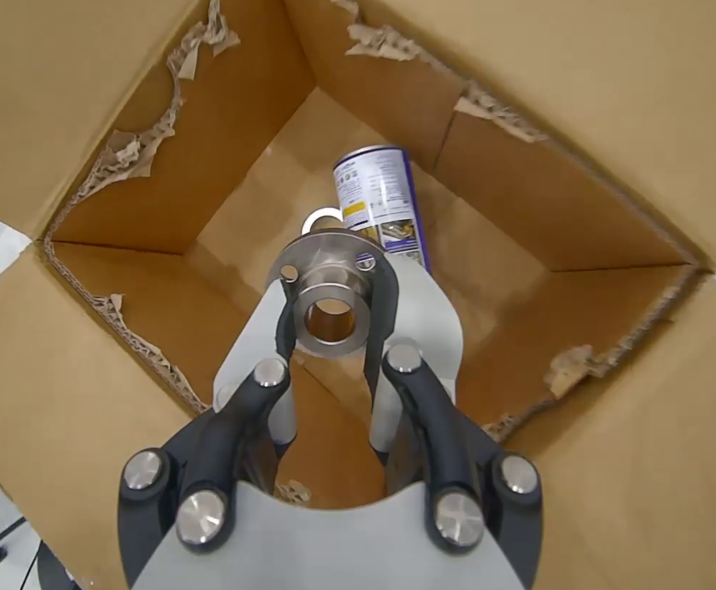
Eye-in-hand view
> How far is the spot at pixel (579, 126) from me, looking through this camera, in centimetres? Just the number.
15.8
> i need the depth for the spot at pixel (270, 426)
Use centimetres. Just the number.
8.4
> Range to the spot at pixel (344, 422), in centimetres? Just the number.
32.3
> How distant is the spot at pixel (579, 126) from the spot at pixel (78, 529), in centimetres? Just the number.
34.5
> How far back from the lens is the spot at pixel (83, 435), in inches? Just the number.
7.8
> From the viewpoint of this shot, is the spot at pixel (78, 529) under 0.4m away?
yes
